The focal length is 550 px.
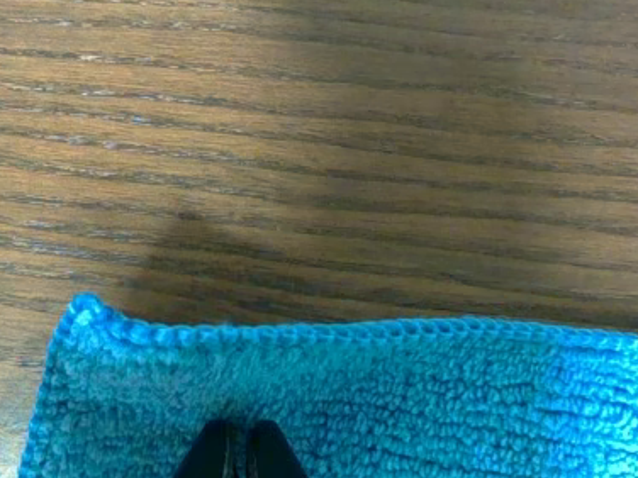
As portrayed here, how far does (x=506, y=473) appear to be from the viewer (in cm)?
10.1

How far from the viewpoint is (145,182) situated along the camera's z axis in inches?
3.96

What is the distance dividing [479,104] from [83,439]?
9.7 centimetres

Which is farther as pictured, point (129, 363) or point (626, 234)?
point (626, 234)

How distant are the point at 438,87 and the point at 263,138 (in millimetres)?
35

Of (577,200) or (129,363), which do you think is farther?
(577,200)

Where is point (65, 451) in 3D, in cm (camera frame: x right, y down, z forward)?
(-4.4, 3.7, 9.0)

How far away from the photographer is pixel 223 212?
10.2 cm

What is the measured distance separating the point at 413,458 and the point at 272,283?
3.9cm

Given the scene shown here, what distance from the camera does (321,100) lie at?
108 mm

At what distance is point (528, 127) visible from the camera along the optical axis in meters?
0.113

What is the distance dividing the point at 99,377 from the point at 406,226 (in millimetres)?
62

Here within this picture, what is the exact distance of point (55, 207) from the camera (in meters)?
0.097

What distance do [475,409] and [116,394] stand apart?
0.063 meters

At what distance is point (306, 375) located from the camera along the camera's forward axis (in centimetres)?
9.6

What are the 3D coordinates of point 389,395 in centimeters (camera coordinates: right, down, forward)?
(1.2, 2.8, 9.9)

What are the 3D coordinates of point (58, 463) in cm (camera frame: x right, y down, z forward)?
(-4.5, 3.9, 8.9)

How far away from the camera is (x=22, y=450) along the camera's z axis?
91 millimetres

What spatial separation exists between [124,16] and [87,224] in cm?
4.2

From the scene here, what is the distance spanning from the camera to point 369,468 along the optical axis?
98 mm
